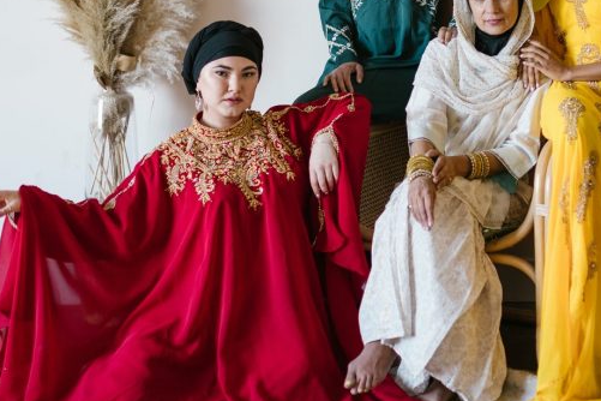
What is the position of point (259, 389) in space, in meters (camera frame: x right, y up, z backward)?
(-0.10, -0.46, -2.46)

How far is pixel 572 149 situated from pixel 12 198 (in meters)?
1.43

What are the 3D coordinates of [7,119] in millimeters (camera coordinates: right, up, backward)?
(-1069, 304, -3728)

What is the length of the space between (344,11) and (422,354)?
1.29 metres

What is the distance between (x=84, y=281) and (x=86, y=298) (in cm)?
4

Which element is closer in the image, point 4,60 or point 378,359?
point 378,359

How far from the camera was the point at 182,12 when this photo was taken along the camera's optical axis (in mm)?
3385

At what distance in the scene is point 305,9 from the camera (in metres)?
3.44

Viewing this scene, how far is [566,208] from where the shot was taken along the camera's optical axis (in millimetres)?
2473

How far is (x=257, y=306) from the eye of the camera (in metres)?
2.59

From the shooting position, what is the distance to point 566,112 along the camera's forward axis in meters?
2.49

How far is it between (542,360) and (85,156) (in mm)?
1840

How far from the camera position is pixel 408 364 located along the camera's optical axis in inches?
100.0

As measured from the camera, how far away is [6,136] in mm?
3742

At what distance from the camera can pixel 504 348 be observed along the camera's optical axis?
2894 millimetres

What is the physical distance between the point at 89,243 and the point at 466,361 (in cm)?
103

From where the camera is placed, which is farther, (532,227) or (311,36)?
(311,36)

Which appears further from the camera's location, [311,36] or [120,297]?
[311,36]

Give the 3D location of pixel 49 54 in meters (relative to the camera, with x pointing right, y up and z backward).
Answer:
(-0.91, 0.53, -3.65)

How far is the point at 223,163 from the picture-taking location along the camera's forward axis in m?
2.63

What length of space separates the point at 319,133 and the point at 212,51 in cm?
36
